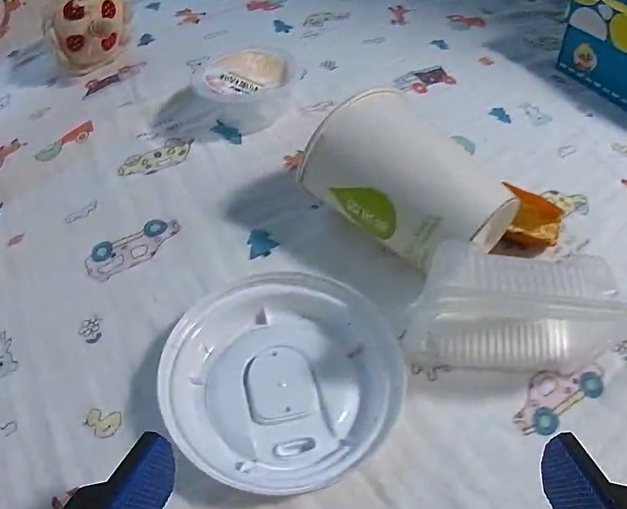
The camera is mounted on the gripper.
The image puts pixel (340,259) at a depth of 22.8 cm.
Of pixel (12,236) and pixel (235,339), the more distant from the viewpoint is pixel (12,236).
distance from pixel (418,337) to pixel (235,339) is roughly 7.8 cm
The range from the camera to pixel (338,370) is 19.0 cm.
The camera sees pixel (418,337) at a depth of 18.0 cm.
